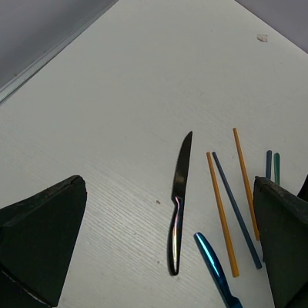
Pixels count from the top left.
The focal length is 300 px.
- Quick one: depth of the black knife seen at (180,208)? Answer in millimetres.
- 432mm
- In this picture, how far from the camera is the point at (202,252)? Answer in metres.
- 0.416m
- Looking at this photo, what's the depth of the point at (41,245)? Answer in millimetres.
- 107mm
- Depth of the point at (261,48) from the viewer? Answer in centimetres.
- 61.1cm
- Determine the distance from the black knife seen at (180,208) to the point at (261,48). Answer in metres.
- 0.396m
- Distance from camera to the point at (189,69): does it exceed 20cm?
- Yes
